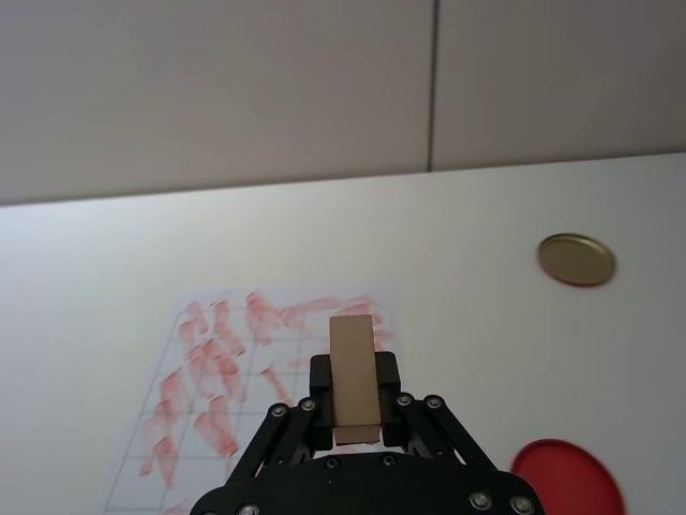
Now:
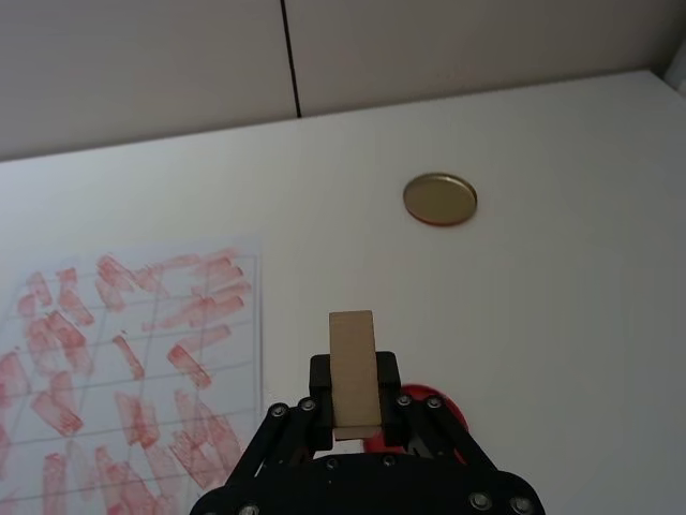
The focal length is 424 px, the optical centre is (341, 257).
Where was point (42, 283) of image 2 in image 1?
[199, 312]
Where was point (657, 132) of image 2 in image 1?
out of view
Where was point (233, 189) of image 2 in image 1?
[366, 238]
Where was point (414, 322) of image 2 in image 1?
[557, 384]
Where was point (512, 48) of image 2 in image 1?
[649, 112]
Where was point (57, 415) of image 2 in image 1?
[216, 436]
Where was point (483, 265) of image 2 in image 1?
[629, 332]
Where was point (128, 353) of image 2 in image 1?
[276, 386]
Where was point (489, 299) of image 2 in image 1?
[639, 369]
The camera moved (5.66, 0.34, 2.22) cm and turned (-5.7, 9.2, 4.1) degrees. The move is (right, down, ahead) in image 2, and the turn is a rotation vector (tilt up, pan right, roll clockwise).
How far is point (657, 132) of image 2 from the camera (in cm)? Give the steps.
Match in image 1: out of view, so can't triangulate
Depth ≈ 41.6 cm
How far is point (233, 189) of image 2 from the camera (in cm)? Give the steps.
Match in image 1: (366, 238)
Lens distortion: small
With the camera's turn undone = (366, 238) rotated by (5.7, -9.2, -4.1) degrees = (295, 196)
Parallax in x = 295 - 233 = 62 px
Pixels from centre = 295 - 341 = -46 px
Depth = (focal length * move right - pixels from centre * move ahead) / parallax = (424 * 5.66 - (-46) * 2.22) / 62 = (2399.84 - (-102.12)) / 62 = 2501.96 / 62 = 40.4 cm
